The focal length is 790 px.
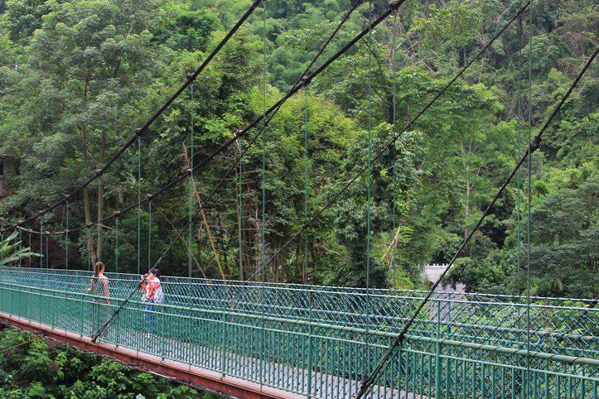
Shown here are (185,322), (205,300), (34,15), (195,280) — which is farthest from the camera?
(34,15)

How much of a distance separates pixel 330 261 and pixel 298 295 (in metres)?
9.24

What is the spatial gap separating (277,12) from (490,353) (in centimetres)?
2792

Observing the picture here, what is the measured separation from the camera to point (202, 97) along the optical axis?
18784 mm

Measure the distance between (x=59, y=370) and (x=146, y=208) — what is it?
24.7 feet

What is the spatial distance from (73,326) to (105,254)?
11814mm

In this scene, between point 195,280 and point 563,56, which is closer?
point 195,280

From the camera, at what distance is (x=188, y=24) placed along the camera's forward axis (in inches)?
970

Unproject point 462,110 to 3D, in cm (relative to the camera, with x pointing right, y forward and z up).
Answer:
(396, 1991, 217)

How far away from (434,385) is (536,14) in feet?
91.9

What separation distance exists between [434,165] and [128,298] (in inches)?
499

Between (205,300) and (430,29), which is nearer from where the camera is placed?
(205,300)

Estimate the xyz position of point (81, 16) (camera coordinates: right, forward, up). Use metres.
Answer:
(-5.74, 20.71, 4.84)

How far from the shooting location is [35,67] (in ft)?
68.1

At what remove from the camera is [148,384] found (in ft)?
47.7

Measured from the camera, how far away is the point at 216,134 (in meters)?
18.3

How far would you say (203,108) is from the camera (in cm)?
1882

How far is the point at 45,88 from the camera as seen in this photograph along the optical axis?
66.1 feet

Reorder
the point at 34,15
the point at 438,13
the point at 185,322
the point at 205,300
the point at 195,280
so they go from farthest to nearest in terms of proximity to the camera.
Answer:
1. the point at 34,15
2. the point at 438,13
3. the point at 195,280
4. the point at 205,300
5. the point at 185,322

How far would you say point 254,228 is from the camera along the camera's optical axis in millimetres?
18669

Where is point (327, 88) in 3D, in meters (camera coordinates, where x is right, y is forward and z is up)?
(0.69, 20.25, 2.80)

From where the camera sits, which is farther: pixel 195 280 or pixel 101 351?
pixel 195 280

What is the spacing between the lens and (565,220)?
60.3 ft
